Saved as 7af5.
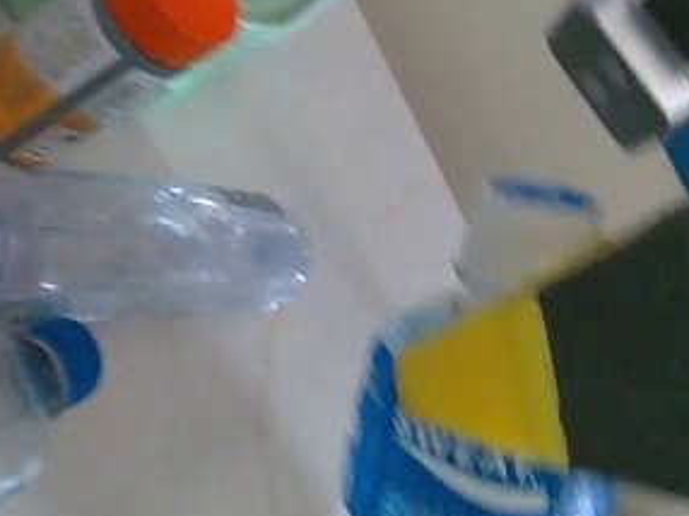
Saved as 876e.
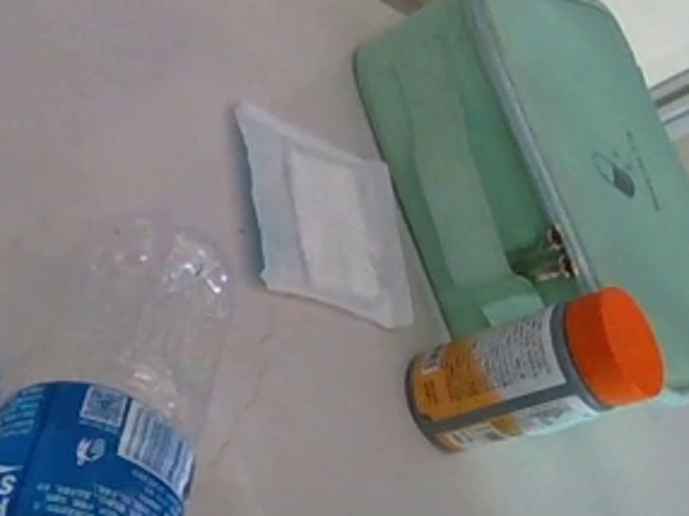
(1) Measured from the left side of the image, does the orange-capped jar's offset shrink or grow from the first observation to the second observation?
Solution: grow
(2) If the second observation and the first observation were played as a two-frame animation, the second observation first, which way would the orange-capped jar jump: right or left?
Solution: left
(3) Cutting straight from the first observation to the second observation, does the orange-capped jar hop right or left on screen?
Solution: right
